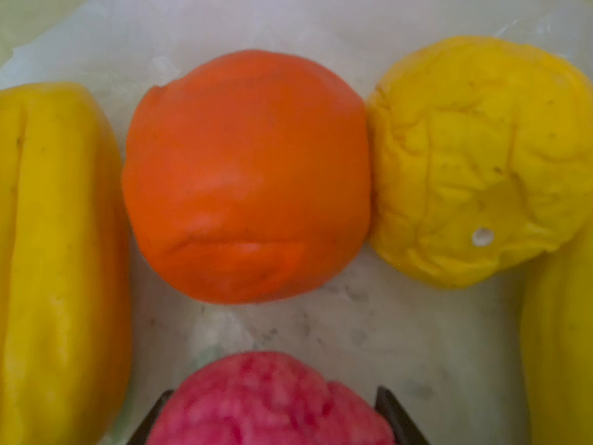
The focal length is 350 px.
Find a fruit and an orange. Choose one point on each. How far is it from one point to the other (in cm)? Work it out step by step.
Fruit: pixel (17, 334), depth ≈ 8.7 cm
Orange: pixel (247, 169), depth ≈ 8.2 cm
Offset across the image ≈ 6.9 cm
Depth offset = 8.7 − 8.2 = 0.5 cm
Distance = √(offset across the image² + depth offset²) = √(6.9² + 0.5²) = 6.9 cm
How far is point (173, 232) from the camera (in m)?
0.09
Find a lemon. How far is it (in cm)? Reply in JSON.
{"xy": [487, 123], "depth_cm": 8.2}
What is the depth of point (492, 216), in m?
0.09
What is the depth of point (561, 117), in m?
0.08
